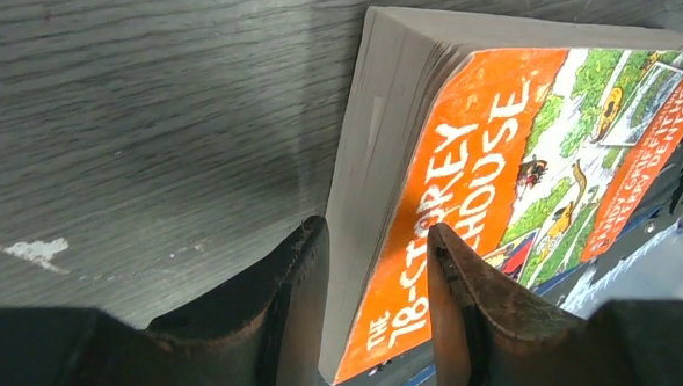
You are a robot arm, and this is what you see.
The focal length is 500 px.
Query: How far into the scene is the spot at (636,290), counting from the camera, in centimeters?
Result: 49.6 centimeters
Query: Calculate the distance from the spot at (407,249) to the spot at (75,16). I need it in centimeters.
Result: 10.4 centimeters
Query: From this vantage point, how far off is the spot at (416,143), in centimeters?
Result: 12.5 centimeters
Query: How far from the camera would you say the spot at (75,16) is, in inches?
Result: 3.8 inches
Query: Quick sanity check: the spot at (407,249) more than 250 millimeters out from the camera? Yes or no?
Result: No
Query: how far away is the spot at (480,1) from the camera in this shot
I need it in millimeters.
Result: 154 millimeters
